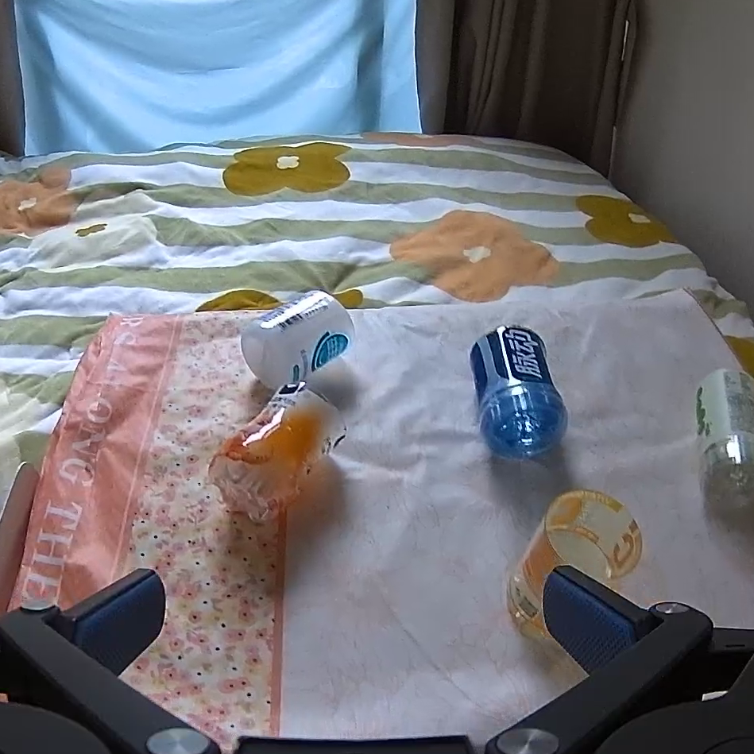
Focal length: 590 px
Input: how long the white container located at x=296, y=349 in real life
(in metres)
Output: I'd say 0.090 m.
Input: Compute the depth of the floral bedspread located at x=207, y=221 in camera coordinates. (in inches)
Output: Estimated at 40.3 in.
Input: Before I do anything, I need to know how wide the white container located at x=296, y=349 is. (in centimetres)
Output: 5.9 cm wide.
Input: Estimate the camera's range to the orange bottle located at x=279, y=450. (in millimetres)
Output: Maybe 365 mm.
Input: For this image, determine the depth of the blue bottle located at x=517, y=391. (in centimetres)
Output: The depth is 40.1 cm.
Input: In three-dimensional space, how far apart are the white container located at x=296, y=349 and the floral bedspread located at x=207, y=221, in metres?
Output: About 0.706 m.
